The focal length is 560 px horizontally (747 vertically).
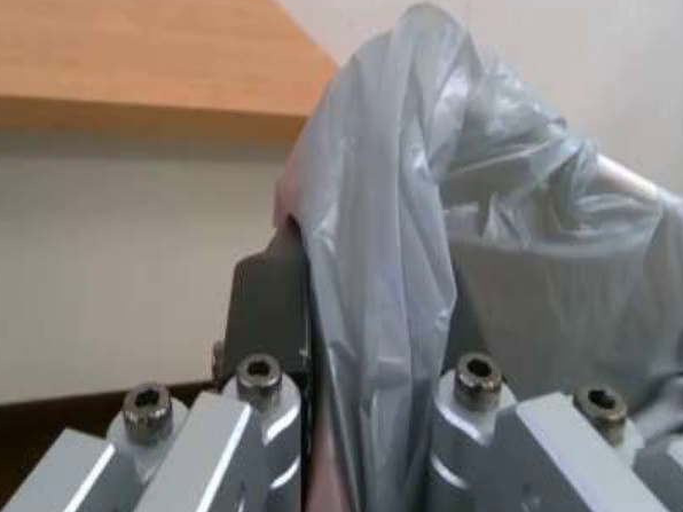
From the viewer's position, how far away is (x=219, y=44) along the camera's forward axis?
0.392 meters

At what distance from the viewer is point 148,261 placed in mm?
337

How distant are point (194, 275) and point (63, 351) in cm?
9.0

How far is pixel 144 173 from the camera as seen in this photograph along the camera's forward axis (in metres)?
0.310

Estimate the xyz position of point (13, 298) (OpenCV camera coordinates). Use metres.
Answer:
(-0.193, 0.019, 0.311)

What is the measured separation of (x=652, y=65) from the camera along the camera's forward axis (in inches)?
39.54

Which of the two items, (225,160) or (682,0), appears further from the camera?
(682,0)

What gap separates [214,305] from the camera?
37.1cm

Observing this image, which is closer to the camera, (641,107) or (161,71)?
(161,71)

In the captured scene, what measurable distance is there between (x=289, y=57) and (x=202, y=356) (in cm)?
17.3

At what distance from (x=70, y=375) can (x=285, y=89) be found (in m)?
0.197

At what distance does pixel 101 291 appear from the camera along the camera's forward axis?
0.333m

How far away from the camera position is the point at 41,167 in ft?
0.935

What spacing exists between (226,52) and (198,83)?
61 millimetres

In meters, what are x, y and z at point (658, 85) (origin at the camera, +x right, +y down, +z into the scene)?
(0.553, -0.226, 1.030)

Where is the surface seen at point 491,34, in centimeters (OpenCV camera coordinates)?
(21.6, -24.3, 83.6)

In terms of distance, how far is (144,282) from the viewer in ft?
1.124

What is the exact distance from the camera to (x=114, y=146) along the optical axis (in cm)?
29.5

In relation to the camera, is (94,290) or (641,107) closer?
(94,290)

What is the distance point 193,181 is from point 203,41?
0.104 meters

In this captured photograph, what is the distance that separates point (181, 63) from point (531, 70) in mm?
686
